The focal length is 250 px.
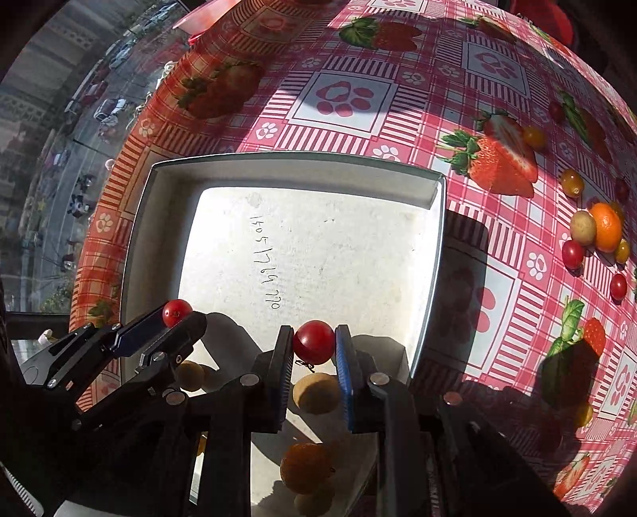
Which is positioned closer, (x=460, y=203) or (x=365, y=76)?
(x=460, y=203)

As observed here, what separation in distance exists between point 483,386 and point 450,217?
113mm

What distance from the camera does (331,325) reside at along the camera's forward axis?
14.4 cm

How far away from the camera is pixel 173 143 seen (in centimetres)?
18.3

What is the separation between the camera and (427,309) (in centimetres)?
10.3

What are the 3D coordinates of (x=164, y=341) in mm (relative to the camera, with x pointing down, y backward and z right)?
(39, -116, -83)

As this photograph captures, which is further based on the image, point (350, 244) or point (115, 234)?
point (115, 234)

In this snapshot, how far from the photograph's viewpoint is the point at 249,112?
0.182m

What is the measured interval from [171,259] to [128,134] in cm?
12.2

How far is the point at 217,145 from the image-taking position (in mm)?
187

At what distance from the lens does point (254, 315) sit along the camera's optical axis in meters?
0.157

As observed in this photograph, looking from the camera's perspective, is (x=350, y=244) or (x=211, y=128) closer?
(x=350, y=244)

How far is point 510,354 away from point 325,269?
13.7 centimetres

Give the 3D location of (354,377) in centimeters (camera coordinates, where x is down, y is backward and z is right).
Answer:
(3.7, -8.0, 1.5)

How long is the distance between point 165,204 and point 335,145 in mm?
148

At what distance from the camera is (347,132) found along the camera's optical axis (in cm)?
15.7

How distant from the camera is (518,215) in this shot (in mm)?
120

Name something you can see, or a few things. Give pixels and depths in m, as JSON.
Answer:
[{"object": "strawberry-print tablecloth", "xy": [342, 100], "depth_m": 0.160}]
